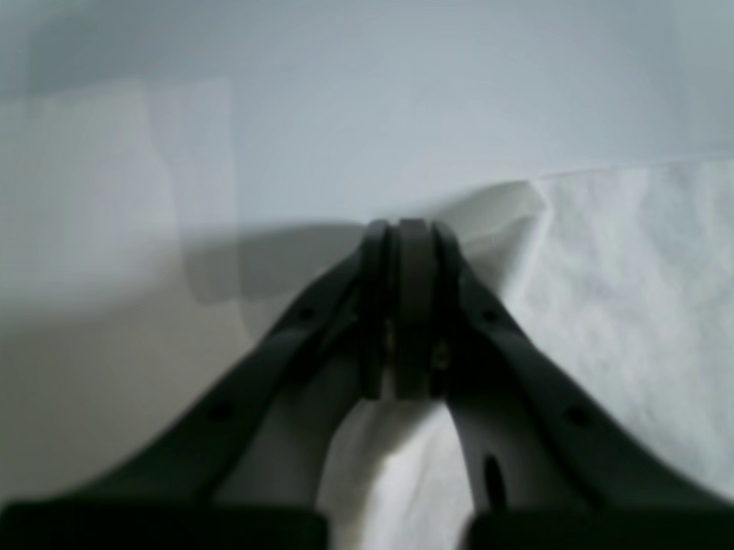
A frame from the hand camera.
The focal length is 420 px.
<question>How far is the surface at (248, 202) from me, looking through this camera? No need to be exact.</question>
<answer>12 centimeters.</answer>
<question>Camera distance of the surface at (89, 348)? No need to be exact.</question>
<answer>12 centimeters.</answer>
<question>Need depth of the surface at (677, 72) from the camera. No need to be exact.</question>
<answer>14 centimeters.</answer>
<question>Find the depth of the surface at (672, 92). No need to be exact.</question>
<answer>14 centimeters.</answer>
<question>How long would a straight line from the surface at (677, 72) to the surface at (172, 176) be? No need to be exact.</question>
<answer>17 centimeters.</answer>
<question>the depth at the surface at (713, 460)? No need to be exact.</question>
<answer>12 centimeters.</answer>
